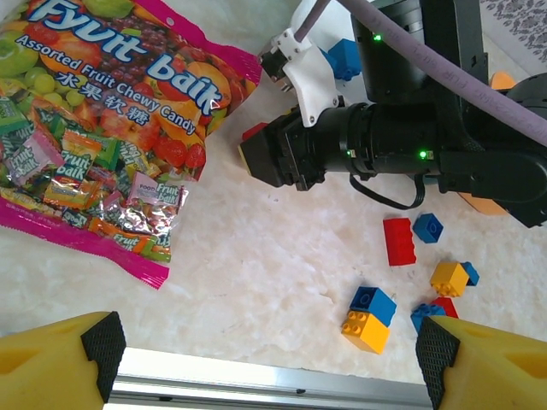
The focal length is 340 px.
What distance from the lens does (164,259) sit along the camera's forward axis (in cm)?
29.4

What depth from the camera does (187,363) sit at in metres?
0.310

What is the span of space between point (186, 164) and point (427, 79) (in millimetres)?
190

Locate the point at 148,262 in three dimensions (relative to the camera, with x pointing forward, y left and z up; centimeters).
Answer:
(28.9, 10.3, -4.7)

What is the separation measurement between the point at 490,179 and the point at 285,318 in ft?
0.811

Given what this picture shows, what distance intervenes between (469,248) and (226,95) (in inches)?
18.87

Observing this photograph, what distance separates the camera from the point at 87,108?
0.820 ft

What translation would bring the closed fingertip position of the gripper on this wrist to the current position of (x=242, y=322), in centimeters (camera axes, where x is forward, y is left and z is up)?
(24.9, 2.7, -8.3)

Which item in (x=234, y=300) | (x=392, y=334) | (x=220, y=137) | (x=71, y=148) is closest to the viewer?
(x=71, y=148)

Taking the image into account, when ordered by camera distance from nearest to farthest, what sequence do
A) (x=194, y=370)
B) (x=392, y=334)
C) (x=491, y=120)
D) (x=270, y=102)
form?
(x=491, y=120)
(x=194, y=370)
(x=270, y=102)
(x=392, y=334)

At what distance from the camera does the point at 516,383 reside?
0.059 metres

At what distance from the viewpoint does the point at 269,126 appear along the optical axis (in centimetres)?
30.0

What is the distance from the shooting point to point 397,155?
9.58 inches

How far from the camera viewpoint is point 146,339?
0.972ft

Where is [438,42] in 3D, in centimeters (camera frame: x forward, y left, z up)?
(19.4, -10.0, 9.7)

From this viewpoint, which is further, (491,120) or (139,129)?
(139,129)

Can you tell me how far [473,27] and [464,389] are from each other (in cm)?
21.0

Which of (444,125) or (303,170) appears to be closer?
(444,125)

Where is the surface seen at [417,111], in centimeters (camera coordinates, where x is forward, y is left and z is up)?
(22.9, -10.2, 6.6)

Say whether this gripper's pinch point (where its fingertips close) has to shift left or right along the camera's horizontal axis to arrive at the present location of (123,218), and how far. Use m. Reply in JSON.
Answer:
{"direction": "left", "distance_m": 0.116}

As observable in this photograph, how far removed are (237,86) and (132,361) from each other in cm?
27.1

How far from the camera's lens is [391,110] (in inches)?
9.56

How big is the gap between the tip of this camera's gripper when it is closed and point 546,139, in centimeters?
15.9

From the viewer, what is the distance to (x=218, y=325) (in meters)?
0.329

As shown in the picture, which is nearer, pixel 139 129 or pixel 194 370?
pixel 139 129

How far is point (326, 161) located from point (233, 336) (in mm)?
194

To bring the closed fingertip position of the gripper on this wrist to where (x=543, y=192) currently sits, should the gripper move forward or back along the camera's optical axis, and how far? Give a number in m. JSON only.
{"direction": "forward", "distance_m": 0.083}
